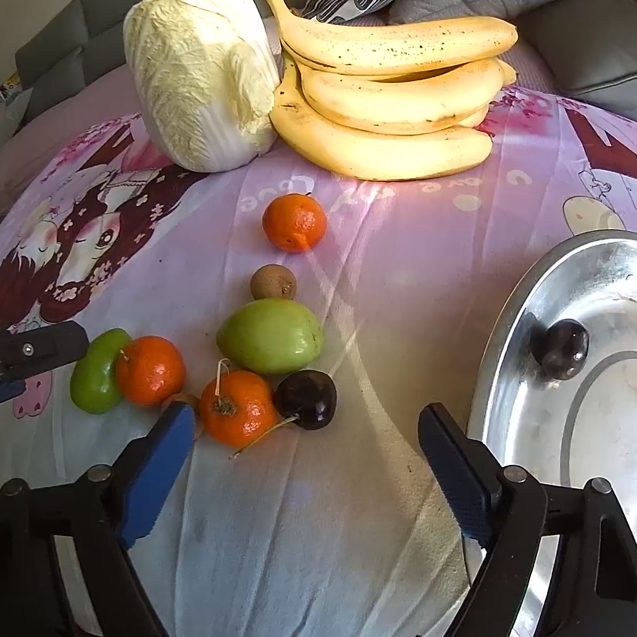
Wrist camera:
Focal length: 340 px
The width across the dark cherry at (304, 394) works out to 28 millimeters.
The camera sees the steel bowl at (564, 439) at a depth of 118 millimeters.
